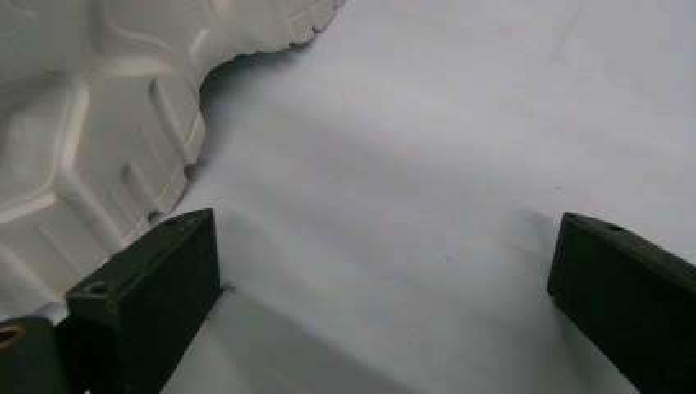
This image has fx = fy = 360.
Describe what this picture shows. Two dark gripper fingers are open over a plain pale surface, with a light-coloured, chunky moulded object with ridges and grooves at the upper left.
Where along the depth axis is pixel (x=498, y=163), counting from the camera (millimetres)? 125mm
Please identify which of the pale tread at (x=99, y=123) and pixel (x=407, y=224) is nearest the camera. the pale tread at (x=99, y=123)
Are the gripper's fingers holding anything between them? No, the space between the fingers is empty.
